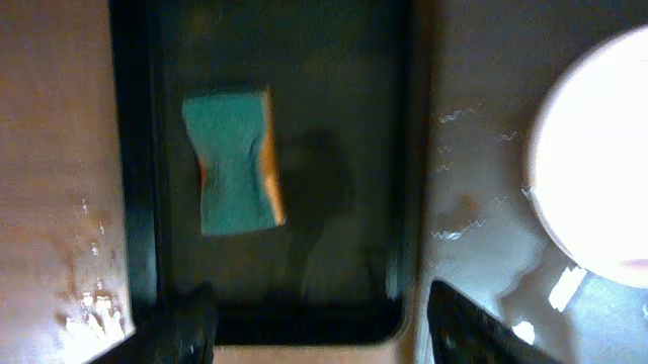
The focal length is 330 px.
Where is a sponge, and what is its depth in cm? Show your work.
Position in the image: (228, 116)
Edge pixels: (224, 93), (246, 231)
Size in the image = √((246 - 224)² + (231 - 93)²) = 140 px
Physical size ≈ 9.5 cm
Depth = focal length · physical size / size in the image = 330 · 9.5 / 140 = 22.4 cm
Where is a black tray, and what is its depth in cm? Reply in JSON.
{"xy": [311, 278], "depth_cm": 26.5}
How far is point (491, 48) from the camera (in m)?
0.248
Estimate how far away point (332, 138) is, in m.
0.252
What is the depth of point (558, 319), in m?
0.273
